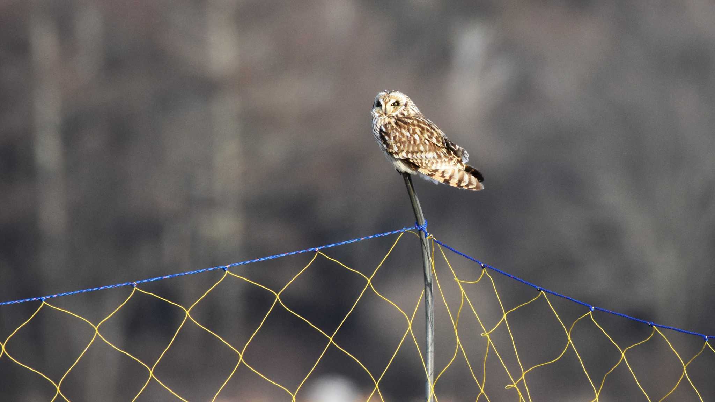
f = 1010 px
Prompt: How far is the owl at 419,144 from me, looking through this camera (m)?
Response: 2.55 m

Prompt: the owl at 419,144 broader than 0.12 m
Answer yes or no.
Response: Yes

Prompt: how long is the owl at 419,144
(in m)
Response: 0.34 m

